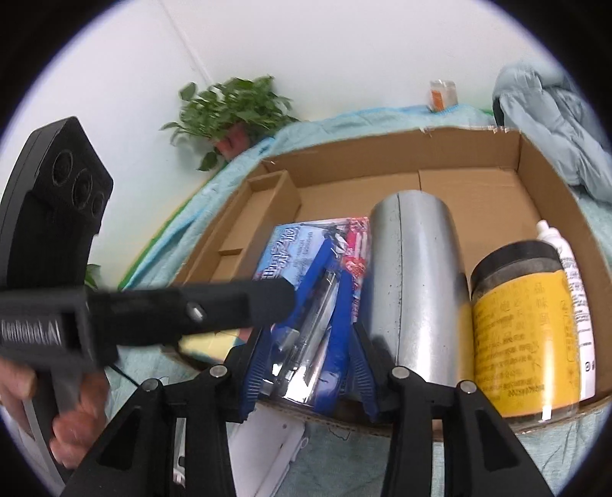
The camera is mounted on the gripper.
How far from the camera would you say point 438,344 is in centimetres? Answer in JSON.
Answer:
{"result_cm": 10.2}
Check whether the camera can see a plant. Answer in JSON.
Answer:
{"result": true}
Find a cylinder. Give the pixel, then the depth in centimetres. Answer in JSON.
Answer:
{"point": [417, 275], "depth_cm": 12.9}
